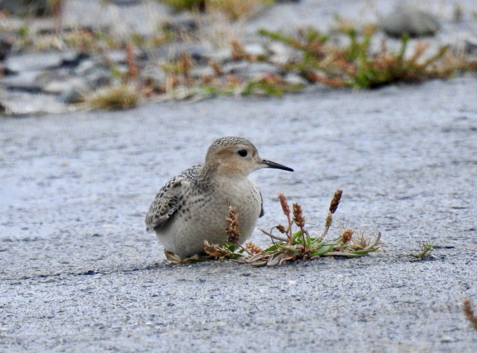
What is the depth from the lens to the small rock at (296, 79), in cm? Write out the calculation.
Opposite edges: (285, 75), (306, 84)
Actual size across the line of sight ≈ 32.6 cm
Size in the image = √((306 - 285)² + (84 - 75)²) = 23 px
Focal length ≈ 800 px
Distance from the camera = focal length · actual size / size in the image = 800 · 32.6 / 23 = 1133.9 cm
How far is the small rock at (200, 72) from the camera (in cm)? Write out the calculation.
Opposite edges: (189, 73), (213, 70)
Actual size across the line of sight ≈ 35.3 cm
Size in the image = √((213 - 189)² + (73 - 70)²) = 24 px
Distance from the camera = focal length · actual size / size in the image = 800 · 35.3 / 24 = 1176.7 cm
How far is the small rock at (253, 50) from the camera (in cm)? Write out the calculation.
Opposite edges: (244, 50), (265, 49)
Actual size across the line of sight ≈ 31.8 cm
Size in the image = √((265 - 244)² + (50 - 49)²) = 21 px
Distance from the camera = focal length · actual size / size in the image = 800 · 31.8 / 21 = 1211.4 cm
